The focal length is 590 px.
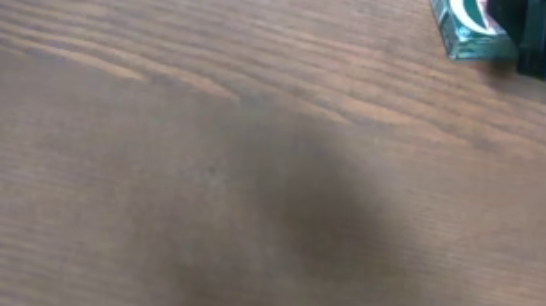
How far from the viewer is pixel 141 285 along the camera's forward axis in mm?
328

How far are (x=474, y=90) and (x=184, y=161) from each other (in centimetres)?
21.2

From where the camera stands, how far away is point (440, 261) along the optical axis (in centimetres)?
34.7

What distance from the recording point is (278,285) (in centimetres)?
33.3

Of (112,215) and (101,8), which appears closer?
(112,215)

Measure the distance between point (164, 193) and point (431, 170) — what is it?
0.170m

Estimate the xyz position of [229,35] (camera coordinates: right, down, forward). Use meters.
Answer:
(-0.028, -0.082, 0.423)

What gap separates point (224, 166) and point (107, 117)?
0.259 ft

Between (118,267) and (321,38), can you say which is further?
(321,38)

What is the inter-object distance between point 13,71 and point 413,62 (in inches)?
10.48

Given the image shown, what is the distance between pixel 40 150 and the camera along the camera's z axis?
1.201ft

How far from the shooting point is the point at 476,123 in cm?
40.2

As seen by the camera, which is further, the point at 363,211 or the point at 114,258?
the point at 363,211

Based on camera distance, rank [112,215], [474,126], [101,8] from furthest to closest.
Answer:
[101,8], [474,126], [112,215]

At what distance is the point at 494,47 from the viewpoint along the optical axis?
421mm

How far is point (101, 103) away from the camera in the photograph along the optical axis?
387mm

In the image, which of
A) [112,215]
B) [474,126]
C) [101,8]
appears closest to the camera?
[112,215]

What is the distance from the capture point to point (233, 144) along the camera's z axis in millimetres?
378

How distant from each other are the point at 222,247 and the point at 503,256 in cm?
17.4

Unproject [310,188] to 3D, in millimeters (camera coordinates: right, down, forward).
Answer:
(25, 22, 366)

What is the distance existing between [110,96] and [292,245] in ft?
0.496

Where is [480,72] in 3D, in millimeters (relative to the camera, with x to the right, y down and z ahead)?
(155, -60, 425)

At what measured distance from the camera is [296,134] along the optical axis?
38.6cm
